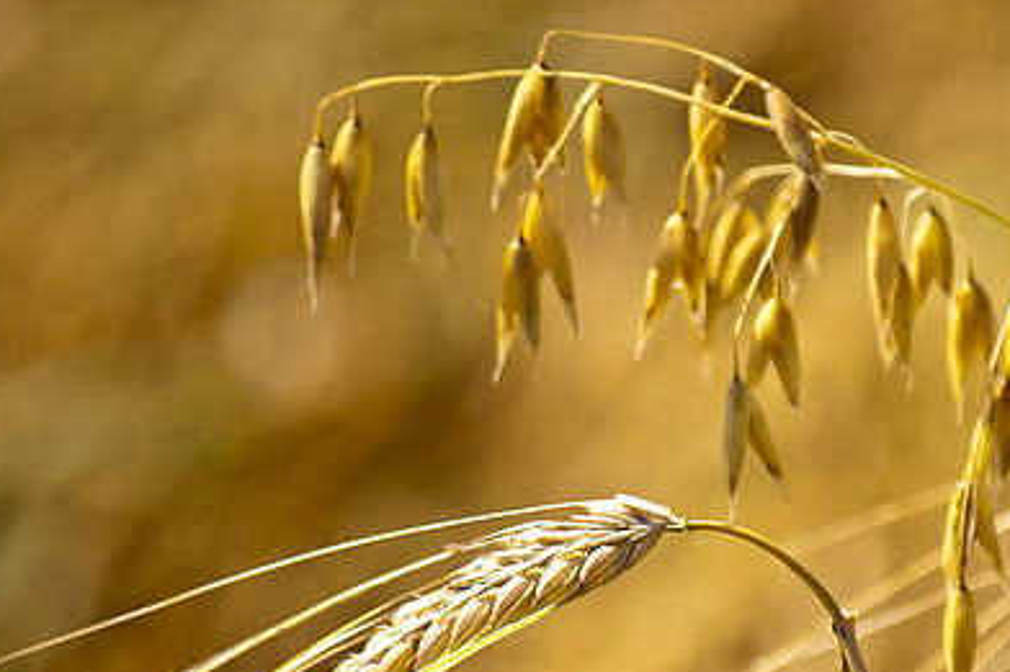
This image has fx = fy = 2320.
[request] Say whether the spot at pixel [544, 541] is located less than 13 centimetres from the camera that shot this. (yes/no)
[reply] no
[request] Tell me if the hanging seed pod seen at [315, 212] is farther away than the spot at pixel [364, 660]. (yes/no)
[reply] yes
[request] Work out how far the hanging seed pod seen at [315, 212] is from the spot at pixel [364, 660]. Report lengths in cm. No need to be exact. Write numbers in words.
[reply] seven centimetres
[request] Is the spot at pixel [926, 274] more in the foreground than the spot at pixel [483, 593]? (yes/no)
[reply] no
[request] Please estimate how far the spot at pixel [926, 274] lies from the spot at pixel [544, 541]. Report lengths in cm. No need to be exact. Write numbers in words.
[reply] seven centimetres
